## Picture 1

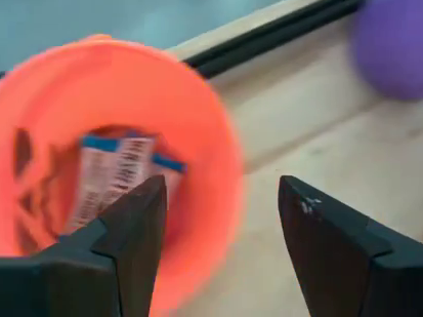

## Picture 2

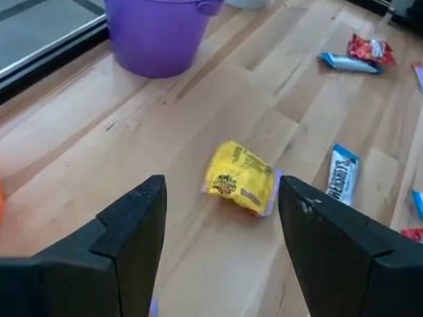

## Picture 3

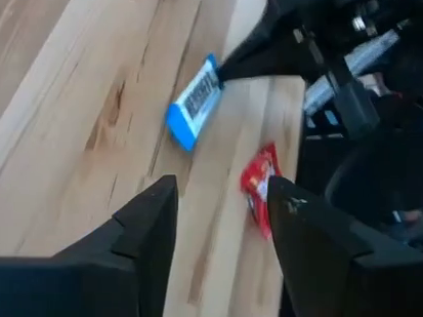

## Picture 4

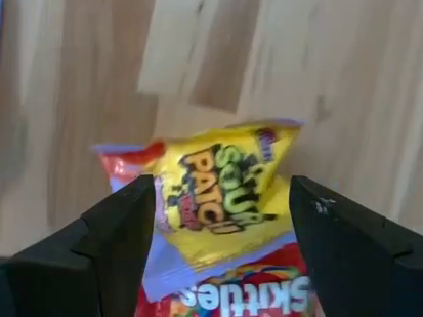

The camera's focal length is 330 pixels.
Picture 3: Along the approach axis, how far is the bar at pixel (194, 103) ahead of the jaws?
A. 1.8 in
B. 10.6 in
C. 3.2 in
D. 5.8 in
D. 5.8 in

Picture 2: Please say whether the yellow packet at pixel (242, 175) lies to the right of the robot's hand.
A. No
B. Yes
B. Yes

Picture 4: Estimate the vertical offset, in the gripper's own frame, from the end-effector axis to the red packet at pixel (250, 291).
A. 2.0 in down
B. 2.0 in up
A. 2.0 in down

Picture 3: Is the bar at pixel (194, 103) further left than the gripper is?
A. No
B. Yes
B. Yes

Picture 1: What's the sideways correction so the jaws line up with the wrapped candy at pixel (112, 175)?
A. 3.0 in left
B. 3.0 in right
A. 3.0 in left

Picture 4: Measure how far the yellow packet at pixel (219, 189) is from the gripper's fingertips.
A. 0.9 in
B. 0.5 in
B. 0.5 in

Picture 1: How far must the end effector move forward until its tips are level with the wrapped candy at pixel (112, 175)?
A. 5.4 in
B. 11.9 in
A. 5.4 in

